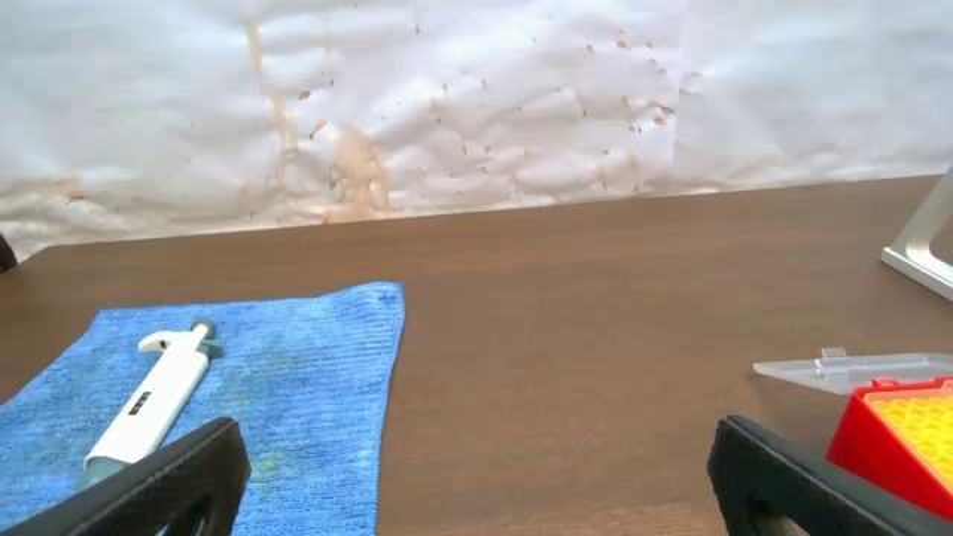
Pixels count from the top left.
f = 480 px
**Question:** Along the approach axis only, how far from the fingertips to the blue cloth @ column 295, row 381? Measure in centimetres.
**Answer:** 20.7 centimeters

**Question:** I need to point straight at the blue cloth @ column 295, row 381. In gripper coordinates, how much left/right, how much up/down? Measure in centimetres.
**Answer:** left: 14.2 centimeters / down: 16.3 centimeters

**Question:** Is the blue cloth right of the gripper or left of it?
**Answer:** left

